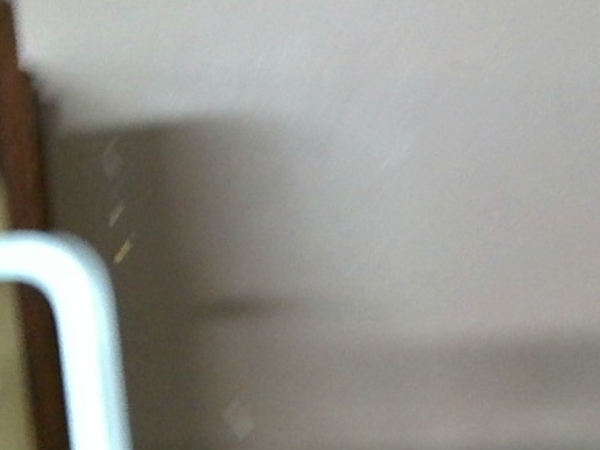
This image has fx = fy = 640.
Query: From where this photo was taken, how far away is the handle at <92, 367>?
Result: 16.8cm
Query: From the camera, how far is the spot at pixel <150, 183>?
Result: 32.9cm
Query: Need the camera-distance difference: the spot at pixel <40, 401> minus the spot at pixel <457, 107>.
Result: -9.9cm
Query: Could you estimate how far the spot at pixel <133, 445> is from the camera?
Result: 33.4cm
